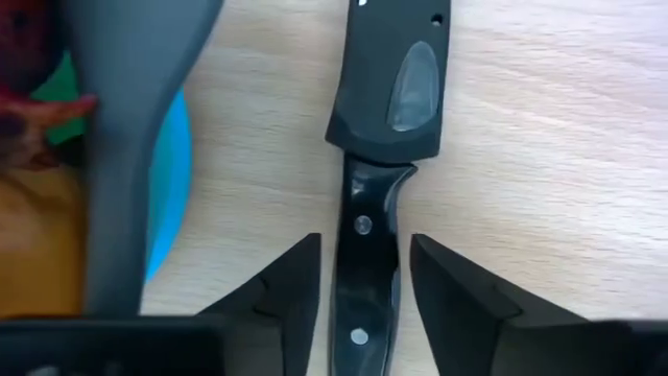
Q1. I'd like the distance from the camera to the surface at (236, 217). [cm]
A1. 12.6 cm.

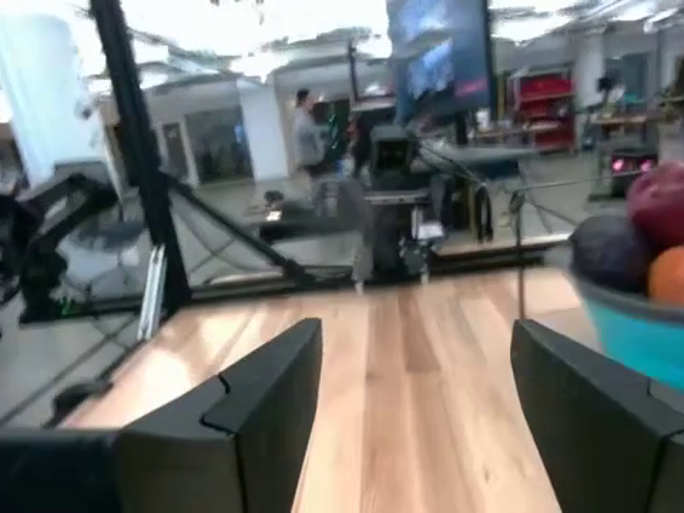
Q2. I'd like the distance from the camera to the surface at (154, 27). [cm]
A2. 422.8 cm.

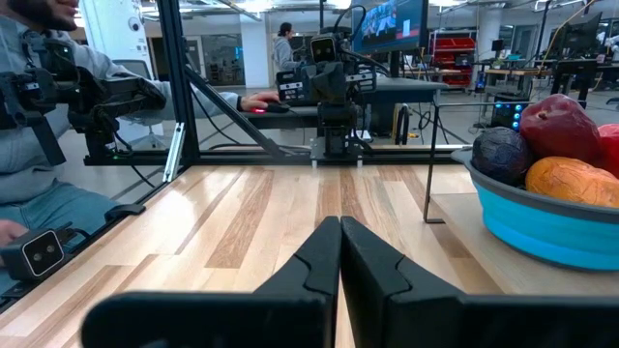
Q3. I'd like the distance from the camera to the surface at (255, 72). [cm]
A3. 433.2 cm.

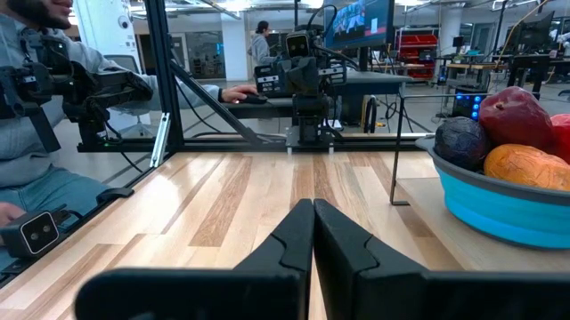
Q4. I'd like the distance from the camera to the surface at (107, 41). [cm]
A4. 351.0 cm.

